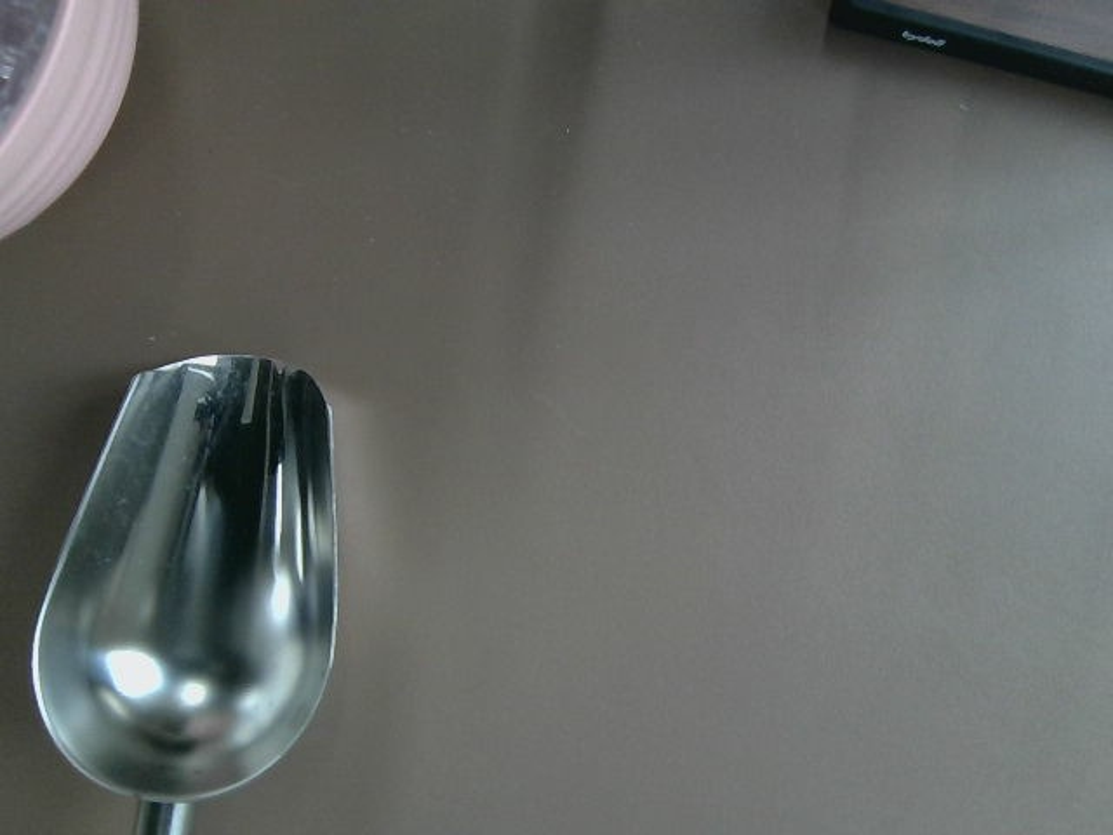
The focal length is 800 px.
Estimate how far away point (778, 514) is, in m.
0.305
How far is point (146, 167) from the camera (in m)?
0.295
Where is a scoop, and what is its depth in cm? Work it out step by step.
Location: (186, 630)
Edge pixels: (134, 794), (277, 364)
Size in pixels = √((277 - 134)² + (794 - 364)²) = 453 px
Actual size ≈ 14.7 cm
Distance from the camera = focal length × actual size / size in pixels = 800 × 14.7 / 453 = 26.0 cm
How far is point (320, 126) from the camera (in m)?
0.295
